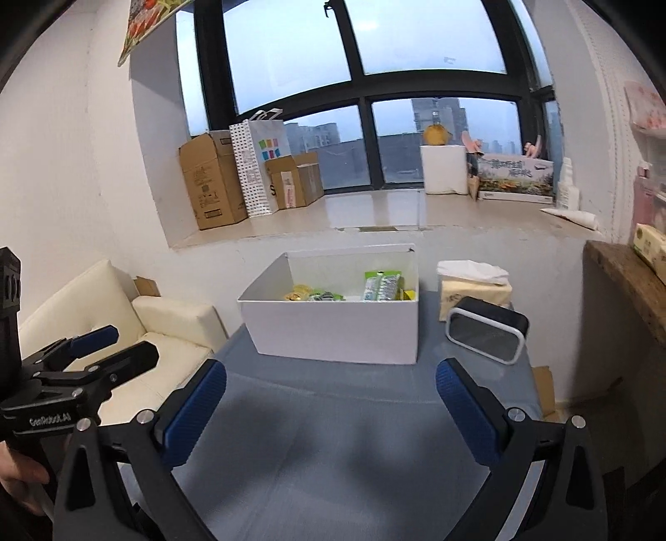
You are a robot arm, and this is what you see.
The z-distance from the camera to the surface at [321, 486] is 227 mm.
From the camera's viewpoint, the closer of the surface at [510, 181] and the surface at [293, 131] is the surface at [510, 181].
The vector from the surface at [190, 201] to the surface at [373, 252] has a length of 861 mm.
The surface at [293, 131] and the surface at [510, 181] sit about 944 mm from each other.
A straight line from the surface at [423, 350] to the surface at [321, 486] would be 260 mm long.
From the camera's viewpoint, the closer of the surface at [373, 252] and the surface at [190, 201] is the surface at [373, 252].
